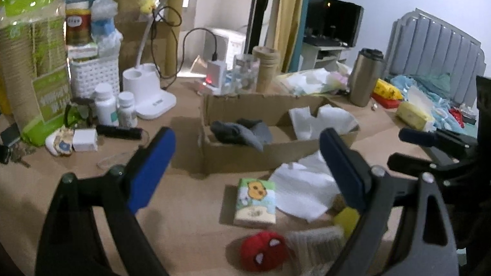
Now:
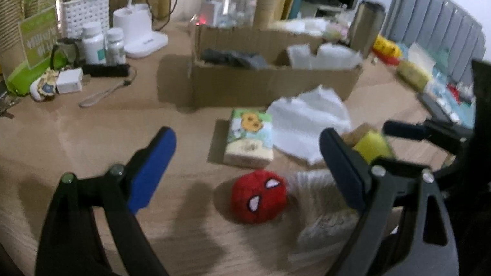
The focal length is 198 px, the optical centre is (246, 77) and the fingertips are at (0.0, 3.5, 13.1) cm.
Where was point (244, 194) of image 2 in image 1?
[251, 251]
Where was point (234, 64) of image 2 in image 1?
[241, 143]
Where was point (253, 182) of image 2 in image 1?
[259, 241]
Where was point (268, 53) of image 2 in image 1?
[271, 116]
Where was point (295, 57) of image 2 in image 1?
[296, 121]
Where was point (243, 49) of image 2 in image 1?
[248, 116]
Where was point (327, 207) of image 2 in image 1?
[319, 259]
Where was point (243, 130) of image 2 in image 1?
[250, 199]
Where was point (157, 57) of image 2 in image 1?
[167, 119]
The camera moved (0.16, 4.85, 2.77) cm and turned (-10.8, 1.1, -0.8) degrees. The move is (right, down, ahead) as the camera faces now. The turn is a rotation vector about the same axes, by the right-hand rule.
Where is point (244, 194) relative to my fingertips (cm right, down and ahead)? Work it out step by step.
Same point in image 1: (251, 251)
Lens distortion: too large to triangulate
Depth ≈ 13.9 cm
Right of the camera ≈ -0.1 cm
Down from the camera ≈ 9.4 cm
From the fingertips = (right, down, depth) - fingertips = (-0.1, 9.4, 13.9) - (0.0, 3.5, 13.1) = (-0.1, 5.9, 0.8) cm
Between the fingers? no
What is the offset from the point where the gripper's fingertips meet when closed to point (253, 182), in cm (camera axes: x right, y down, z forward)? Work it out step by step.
Same point in image 1: (259, 241)
Lens distortion: too large to triangulate
Depth ≈ 14.8 cm
Right of the camera ≈ 0.6 cm
Down from the camera ≈ 8.7 cm
From the fingertips = (right, down, depth) - fingertips = (0.6, 8.7, 14.8) - (0.0, 3.5, 13.1) = (0.6, 5.2, 1.7) cm
Between the fingers? no
